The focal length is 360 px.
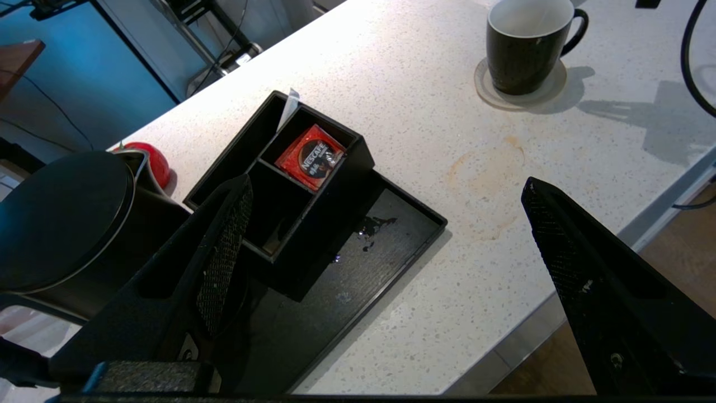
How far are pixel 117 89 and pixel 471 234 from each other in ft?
5.446

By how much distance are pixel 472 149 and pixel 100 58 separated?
1569mm

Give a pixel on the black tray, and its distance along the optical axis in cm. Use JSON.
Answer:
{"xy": [438, 222], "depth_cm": 39.7}

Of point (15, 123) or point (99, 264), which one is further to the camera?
point (15, 123)

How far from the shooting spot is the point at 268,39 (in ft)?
5.640

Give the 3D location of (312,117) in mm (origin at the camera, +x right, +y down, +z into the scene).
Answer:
(-55, -102, 408)

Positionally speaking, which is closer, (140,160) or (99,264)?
(99,264)

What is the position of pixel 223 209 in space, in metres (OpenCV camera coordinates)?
(-0.039, 0.000, 0.103)

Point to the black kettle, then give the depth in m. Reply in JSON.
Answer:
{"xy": [62, 221], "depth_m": 0.265}

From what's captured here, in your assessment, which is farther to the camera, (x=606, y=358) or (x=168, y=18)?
(x=168, y=18)

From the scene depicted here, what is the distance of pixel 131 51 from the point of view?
1.440m

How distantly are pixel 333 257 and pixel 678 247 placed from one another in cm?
115.8

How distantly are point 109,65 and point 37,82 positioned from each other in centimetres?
24.2

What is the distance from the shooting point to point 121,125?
1583mm

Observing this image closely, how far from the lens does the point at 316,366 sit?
36.2 cm

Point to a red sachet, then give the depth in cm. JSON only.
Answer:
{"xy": [310, 157], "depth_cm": 41.6}

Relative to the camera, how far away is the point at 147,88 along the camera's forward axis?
1.564 meters

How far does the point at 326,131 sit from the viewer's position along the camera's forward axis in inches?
16.60

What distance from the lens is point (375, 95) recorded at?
0.526 meters

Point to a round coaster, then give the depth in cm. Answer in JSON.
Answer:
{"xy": [485, 88], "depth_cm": 48.3}

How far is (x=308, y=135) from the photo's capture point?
1.366 feet
